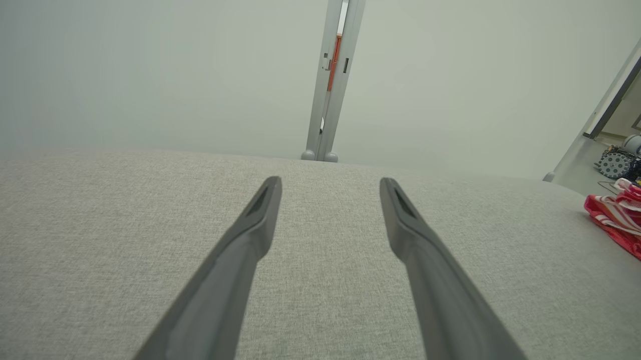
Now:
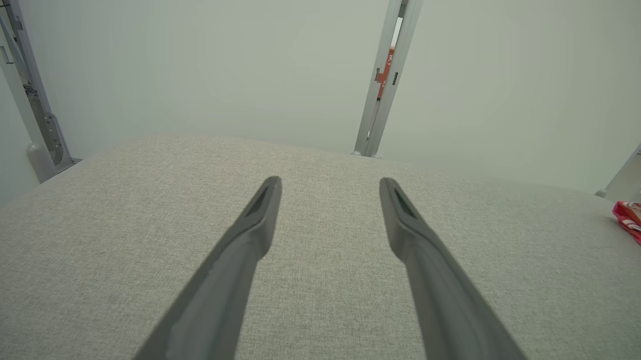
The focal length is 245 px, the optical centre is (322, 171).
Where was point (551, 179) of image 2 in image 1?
[505, 166]
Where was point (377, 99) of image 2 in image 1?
[328, 89]
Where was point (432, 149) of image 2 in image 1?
[390, 143]
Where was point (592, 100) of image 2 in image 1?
[543, 85]
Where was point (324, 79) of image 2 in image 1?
[263, 67]
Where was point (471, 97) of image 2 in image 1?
[428, 85]
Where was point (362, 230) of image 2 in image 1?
[304, 288]
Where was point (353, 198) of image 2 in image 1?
[293, 231]
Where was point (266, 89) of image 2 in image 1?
[192, 81]
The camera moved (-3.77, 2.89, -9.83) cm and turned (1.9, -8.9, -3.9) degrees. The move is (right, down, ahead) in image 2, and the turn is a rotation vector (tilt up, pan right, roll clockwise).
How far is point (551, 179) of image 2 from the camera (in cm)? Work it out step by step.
Same point in image 1: (505, 166)
Lens distortion: too large to triangulate
Depth by eye: about 88.1 cm
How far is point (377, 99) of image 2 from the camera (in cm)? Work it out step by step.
Same point in image 1: (328, 89)
Lens distortion: small
Without the rotation = (328, 89) rotated by (-1.9, 8.9, 3.9) degrees = (372, 98)
Parallax in x = 372 - 377 = -5 px, too small to triangulate
Depth by eye: about 73.7 cm
